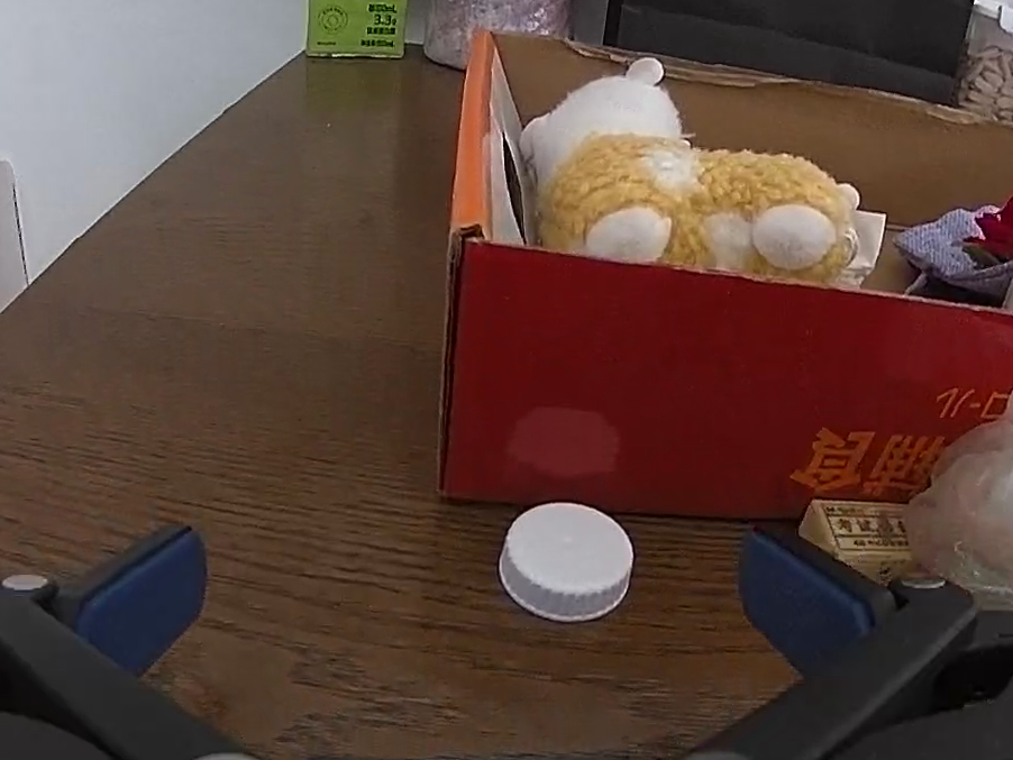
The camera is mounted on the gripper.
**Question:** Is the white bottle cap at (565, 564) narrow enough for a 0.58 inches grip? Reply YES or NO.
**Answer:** NO

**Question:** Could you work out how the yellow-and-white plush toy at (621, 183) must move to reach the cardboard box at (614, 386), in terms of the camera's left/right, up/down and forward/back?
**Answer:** 0.5 inches left, 2.2 inches down, 2.7 inches back

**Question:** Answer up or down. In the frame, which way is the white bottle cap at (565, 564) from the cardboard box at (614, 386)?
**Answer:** Down

